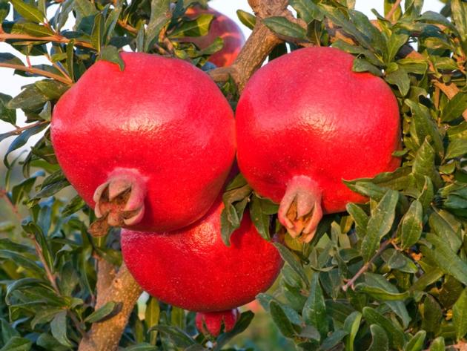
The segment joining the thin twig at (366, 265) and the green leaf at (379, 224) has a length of 1 in.
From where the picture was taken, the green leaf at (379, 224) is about 25 in away.
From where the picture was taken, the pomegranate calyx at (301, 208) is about 25 in away.
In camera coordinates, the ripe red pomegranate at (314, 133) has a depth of 25 in.
